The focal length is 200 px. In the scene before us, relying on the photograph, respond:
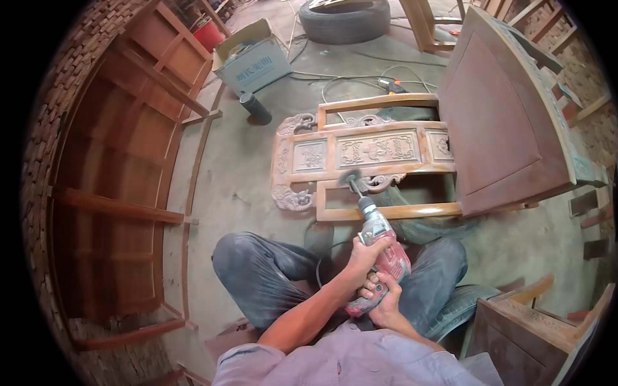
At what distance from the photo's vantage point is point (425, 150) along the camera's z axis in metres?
0.512

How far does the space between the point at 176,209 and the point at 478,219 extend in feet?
4.809

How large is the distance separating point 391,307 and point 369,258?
0.410ft

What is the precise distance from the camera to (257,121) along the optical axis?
0.969m

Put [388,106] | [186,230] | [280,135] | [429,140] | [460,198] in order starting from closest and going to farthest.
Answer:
[460,198] < [429,140] < [388,106] < [280,135] < [186,230]

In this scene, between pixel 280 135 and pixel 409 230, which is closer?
pixel 409 230

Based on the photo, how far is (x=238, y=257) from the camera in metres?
0.329

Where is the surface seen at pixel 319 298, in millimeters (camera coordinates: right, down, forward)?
(18, 206, 351)

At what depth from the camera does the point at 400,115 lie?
60.7cm

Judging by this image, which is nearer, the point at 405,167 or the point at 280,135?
the point at 405,167

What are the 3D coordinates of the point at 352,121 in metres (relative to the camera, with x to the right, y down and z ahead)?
(0.143, -0.241, 0.623)

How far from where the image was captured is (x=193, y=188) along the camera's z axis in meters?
1.020

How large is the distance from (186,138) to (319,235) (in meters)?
1.091

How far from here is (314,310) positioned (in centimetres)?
33.4

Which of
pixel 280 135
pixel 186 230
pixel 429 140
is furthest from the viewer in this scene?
pixel 186 230

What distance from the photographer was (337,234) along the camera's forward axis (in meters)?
0.768

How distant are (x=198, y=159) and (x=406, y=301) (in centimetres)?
119.1

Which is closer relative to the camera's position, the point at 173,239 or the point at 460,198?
the point at 460,198

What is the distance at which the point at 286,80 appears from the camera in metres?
1.008

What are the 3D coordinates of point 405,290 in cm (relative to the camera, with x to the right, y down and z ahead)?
(23.4, 24.2, 40.8)

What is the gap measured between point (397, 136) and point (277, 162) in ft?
1.329

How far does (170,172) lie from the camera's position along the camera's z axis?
1108mm

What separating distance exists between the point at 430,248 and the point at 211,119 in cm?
125.2
